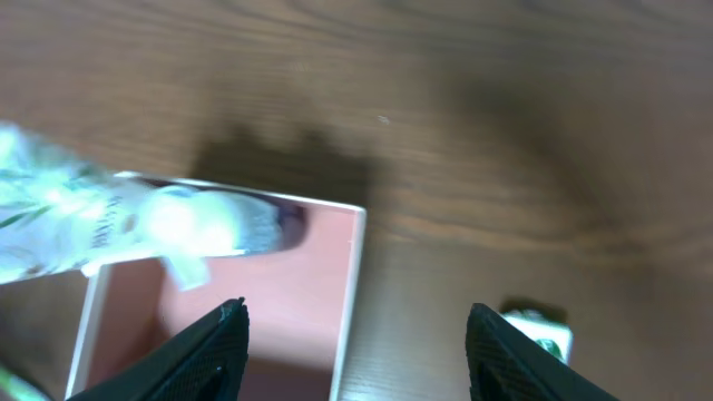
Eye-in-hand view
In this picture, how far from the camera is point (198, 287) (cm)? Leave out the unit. 35
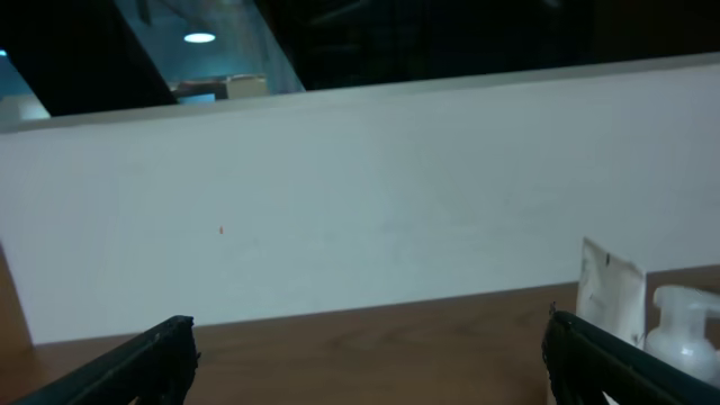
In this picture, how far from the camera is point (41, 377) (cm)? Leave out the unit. 53
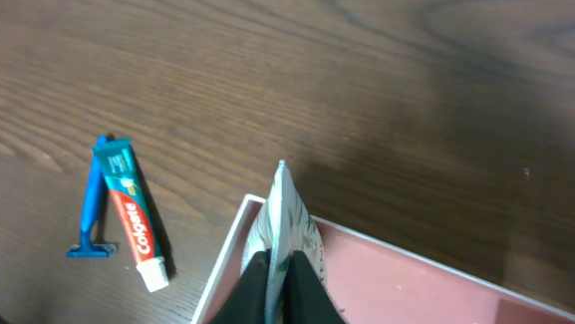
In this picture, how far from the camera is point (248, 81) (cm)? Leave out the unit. 31
